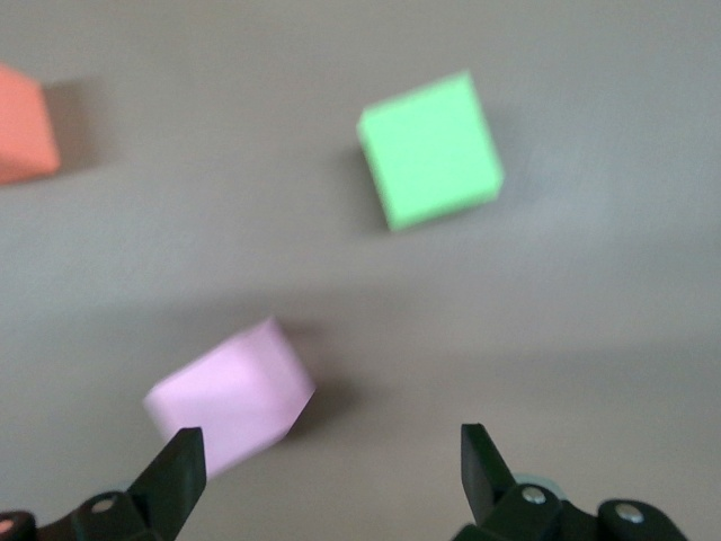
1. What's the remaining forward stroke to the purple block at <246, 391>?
7.0cm or so.
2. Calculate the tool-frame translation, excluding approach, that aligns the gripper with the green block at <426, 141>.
Shift 4.3cm to the right and 11.8cm up.
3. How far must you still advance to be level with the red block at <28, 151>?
13.6cm along the approach axis.
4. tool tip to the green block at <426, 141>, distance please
Close to 14.4cm.
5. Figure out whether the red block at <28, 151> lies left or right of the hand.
Left, judging by the image.
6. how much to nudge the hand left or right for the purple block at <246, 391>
5.2cm to the left, approximately.
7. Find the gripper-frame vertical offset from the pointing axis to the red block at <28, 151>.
A correction of 12.4cm up.
